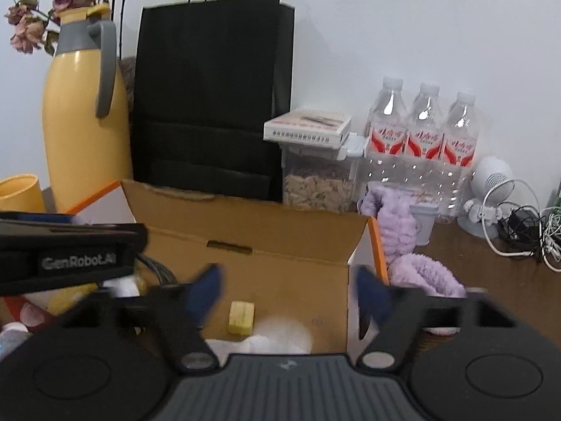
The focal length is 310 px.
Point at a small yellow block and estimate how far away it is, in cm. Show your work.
Position in the image: (241, 317)
Edges: (228, 317), (254, 320)
Apparent size = √((254 - 228)² + (320 - 317)²) = 26 px
Physical size ≈ 2.3 cm
Distance = focal length × physical size / apparent size = 310 × 2.3 / 26 = 27.4 cm
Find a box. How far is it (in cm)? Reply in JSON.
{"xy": [247, 229], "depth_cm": 36.1}
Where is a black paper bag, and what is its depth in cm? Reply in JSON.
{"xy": [210, 97], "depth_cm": 42.9}
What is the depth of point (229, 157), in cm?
45.2
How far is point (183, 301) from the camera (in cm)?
8.4
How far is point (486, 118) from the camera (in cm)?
44.3
